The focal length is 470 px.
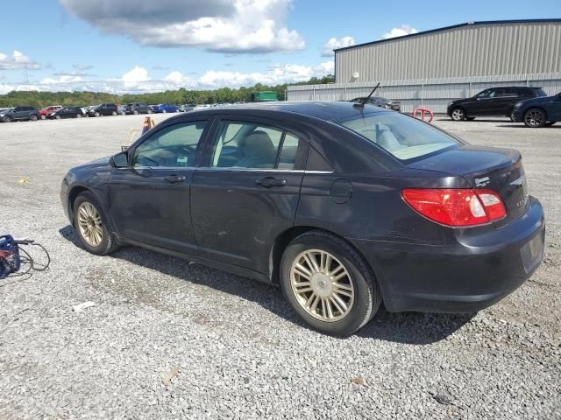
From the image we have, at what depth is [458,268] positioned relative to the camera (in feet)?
9.20

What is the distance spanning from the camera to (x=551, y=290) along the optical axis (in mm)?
3855

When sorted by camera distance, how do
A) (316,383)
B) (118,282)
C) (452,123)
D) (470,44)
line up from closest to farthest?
1. (316,383)
2. (118,282)
3. (452,123)
4. (470,44)

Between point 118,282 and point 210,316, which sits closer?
point 210,316

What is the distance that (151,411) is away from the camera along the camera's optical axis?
2.65m

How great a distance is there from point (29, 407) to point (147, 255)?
2.55 meters

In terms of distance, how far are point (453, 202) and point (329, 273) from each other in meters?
0.97

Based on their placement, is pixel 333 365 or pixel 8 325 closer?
pixel 333 365

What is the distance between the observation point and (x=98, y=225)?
5.13 meters

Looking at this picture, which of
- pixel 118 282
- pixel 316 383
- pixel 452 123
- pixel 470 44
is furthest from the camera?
pixel 470 44

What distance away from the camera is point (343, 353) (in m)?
3.14

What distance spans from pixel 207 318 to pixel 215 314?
0.09 meters

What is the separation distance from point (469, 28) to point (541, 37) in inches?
192

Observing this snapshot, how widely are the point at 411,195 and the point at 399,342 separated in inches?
42.1

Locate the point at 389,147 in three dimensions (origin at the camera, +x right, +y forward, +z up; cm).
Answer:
(76, 330, 44)

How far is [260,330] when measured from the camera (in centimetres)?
349

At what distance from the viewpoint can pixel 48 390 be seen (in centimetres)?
287

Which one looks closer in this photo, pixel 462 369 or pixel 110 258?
pixel 462 369

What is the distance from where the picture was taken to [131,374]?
3.00 metres

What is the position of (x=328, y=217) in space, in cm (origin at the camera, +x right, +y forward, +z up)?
(32, 314, -5)

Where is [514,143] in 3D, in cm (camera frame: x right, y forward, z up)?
(689, 1390, 198)

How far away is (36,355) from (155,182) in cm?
173

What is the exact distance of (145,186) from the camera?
4406 mm
